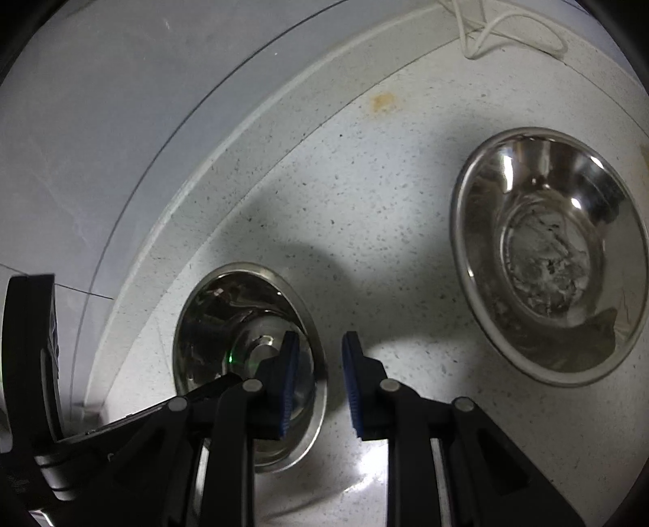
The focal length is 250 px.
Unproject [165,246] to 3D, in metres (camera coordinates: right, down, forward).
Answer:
(-0.138, -0.024, 0.188)

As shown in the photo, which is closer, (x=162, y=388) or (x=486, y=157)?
(x=486, y=157)

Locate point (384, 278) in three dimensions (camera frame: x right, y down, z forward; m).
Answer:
(0.035, 0.003, 0.133)

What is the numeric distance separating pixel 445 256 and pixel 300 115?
0.474 ft

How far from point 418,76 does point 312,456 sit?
11.91 inches

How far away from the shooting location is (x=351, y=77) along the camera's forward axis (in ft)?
0.498

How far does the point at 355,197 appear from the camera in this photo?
0.497 feet

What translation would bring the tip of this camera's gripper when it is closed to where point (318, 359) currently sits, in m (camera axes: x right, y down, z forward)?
(-0.003, 0.003, -0.021)

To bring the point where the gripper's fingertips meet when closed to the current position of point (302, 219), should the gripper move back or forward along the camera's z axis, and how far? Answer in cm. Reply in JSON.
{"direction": "forward", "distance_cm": 3.6}

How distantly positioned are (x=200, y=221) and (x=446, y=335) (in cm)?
19.8

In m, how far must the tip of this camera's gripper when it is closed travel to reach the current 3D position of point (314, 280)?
0.038

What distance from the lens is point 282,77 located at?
132mm

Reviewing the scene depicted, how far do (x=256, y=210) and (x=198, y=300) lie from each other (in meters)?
0.083

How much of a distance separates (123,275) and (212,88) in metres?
0.183

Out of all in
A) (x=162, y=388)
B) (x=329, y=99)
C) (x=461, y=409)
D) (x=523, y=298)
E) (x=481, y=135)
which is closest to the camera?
(x=461, y=409)

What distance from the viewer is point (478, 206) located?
0.104m

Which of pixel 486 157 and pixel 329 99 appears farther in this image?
pixel 329 99

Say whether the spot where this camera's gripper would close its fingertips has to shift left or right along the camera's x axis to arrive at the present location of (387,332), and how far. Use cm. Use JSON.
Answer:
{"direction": "right", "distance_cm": 3.4}

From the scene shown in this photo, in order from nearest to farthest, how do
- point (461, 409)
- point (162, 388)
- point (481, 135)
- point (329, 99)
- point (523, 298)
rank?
point (461, 409) → point (523, 298) → point (481, 135) → point (329, 99) → point (162, 388)

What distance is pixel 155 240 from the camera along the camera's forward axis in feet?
0.586

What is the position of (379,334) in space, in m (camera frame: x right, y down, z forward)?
(0.031, 0.032, 0.127)

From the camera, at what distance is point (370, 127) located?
0.160 meters

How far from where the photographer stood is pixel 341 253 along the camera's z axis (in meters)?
0.147

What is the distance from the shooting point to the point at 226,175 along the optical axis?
17.1 centimetres

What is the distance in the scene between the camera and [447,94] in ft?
0.452

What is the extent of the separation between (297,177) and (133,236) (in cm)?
14.8

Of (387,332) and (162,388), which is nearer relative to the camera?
(387,332)
